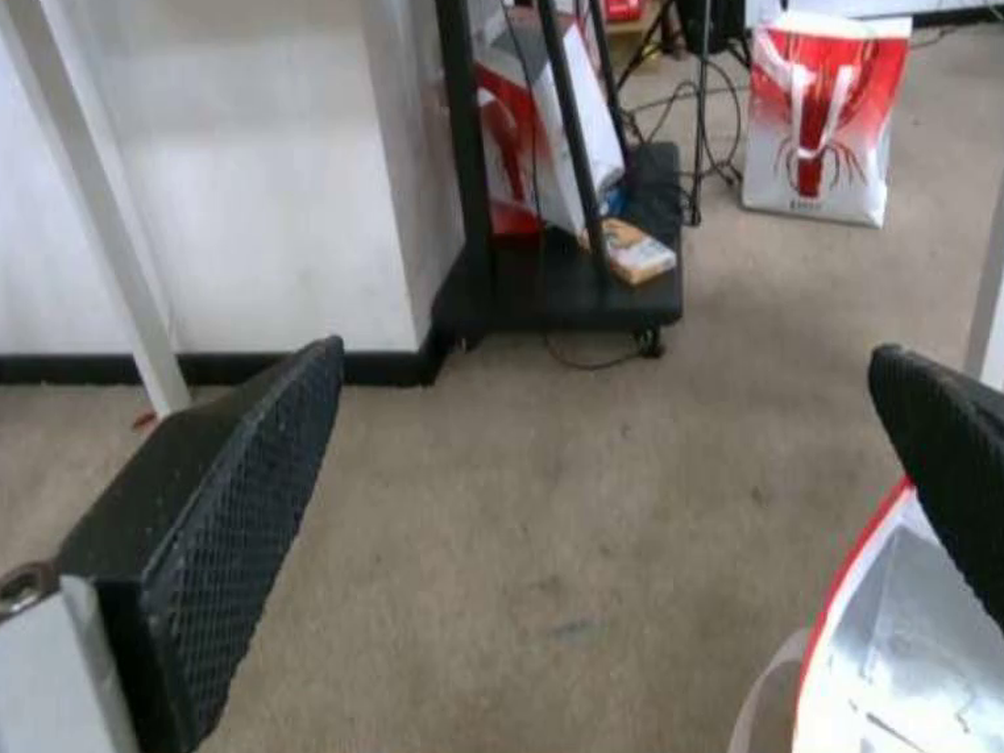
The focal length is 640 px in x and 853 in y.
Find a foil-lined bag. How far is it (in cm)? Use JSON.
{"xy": [916, 656], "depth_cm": 37.2}
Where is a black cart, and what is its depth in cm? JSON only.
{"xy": [548, 288], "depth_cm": 107.8}
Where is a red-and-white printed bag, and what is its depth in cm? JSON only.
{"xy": [829, 119], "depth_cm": 123.8}
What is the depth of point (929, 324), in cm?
102.7
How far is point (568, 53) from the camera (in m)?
1.042
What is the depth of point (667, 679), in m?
0.624
